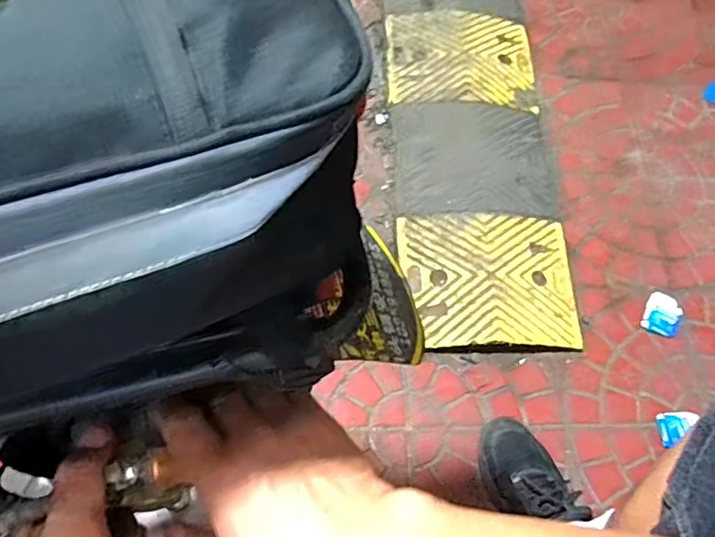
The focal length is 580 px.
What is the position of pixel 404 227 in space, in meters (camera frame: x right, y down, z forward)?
(0.082, -0.067, 0.990)

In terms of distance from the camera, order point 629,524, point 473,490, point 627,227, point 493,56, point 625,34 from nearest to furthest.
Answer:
point 629,524
point 473,490
point 627,227
point 493,56
point 625,34

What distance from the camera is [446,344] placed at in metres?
0.890

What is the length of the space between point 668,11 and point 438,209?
832mm

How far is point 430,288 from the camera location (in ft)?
3.075

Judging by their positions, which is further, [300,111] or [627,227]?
[627,227]

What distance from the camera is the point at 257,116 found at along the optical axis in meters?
0.205

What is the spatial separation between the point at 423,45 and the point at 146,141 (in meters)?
1.094

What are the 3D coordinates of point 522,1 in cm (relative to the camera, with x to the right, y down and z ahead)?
(37.5, -59.0, 134.0)

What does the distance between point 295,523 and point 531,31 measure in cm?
128.5

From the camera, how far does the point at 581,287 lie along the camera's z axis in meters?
0.977

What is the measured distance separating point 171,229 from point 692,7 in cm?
156.3

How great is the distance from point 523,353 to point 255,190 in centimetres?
78.7

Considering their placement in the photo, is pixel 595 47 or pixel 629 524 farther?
pixel 595 47

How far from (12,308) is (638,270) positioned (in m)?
1.032

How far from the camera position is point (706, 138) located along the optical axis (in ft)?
3.843

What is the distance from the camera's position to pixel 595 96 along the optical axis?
117.8 centimetres

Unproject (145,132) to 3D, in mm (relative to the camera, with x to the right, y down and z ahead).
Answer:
(-68, -43, 201)

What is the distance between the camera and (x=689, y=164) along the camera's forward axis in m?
1.138

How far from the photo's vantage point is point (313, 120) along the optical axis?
0.691 ft

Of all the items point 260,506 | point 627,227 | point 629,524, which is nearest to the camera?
point 260,506

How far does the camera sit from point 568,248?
1.019 metres

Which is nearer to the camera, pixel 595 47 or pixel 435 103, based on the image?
pixel 435 103
